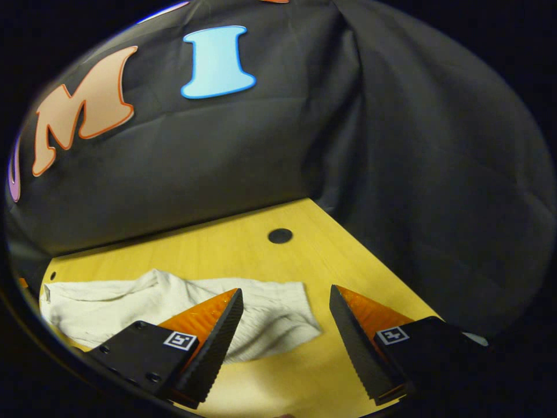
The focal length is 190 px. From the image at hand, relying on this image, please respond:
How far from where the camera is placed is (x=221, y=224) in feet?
1.446

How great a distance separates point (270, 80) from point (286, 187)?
0.309 m

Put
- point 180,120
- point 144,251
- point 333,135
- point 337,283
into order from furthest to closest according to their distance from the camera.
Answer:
point 333,135 > point 144,251 > point 180,120 > point 337,283

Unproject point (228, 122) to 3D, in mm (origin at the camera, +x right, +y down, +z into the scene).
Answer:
(-104, -204, 341)

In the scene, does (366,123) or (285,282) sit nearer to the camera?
(285,282)

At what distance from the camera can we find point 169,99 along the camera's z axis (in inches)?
10.48

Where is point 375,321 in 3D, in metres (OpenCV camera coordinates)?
(0.057, 0.075, 0.079)

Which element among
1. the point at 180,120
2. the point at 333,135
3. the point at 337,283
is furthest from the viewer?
the point at 333,135

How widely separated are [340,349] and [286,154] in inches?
17.34

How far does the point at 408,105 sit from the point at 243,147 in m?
0.444

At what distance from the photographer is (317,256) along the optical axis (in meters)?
0.318

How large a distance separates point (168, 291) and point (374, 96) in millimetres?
734

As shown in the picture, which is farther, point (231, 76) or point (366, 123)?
point (366, 123)

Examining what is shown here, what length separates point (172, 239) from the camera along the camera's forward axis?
39.3cm

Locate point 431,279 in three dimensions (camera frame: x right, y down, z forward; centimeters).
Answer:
(42.6, 21.8, 34.9)

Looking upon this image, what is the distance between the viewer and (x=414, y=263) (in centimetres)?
41.1

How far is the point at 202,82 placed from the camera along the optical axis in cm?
27.6

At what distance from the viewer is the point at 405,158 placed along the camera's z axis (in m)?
0.398

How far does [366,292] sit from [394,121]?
18.98 inches

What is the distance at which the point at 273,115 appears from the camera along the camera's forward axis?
0.368 m

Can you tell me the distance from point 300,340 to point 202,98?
49.3cm

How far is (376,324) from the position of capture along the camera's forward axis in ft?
0.249
